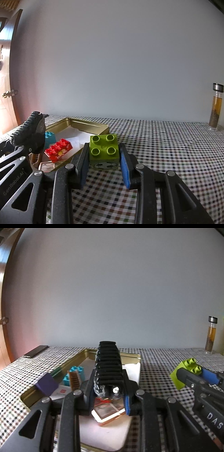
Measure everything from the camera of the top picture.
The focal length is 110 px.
Comparing how far the lime green studded brick at [104, 146] and the spot at [64, 31] are from the camera, the farther is the spot at [64, 31].
The distance from the camera to the red brick at [58, 151] is 18.5 cm.
Straight-line distance, the red brick at [58, 151] to the checked cloth at [171, 155]: 26.4 cm.
The camera sees the checked cloth at [171, 155] at a depth of 21.9 cm.
The Euclidean distance from the spot at [133, 73] to the lime green studded brick at [104, 146] measures 38.3 cm.
The spot at [24, 53] is at a depth of 52.0 cm.
The range from the camera to the spot at [126, 131] is 35.9 cm.
